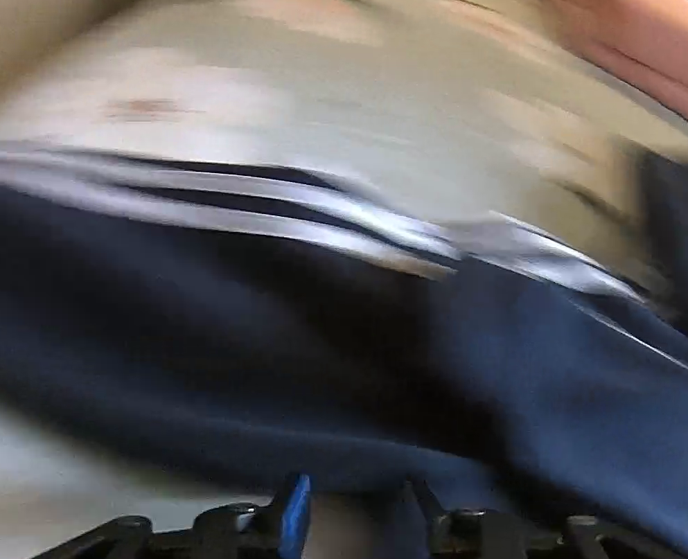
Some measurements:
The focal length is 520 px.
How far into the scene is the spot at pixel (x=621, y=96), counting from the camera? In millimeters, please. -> Around 682 mm.
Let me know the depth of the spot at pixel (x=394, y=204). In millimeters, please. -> Around 315 mm.
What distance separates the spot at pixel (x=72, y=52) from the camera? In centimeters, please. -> Around 35.9 cm.
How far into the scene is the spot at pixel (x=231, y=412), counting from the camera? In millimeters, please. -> Around 187 mm.
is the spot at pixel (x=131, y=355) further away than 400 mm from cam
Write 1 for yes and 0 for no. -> 0
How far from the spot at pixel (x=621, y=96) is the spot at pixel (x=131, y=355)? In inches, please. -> Around 30.4 in.
